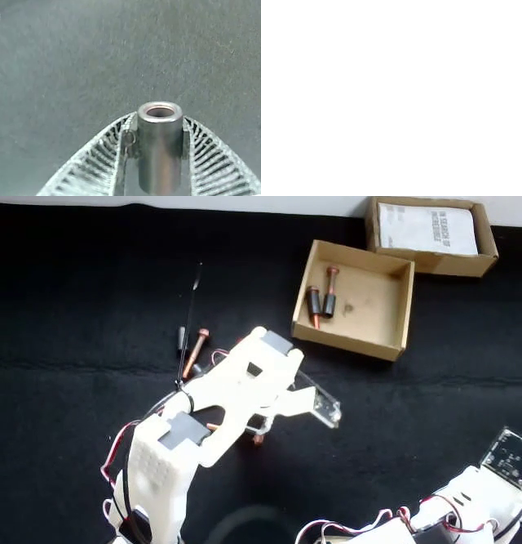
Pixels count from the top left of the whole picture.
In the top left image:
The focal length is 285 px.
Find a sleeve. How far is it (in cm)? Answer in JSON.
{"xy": [159, 158], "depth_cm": 11.9}
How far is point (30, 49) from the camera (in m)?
0.226
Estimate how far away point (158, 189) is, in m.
0.124
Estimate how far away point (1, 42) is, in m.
0.220
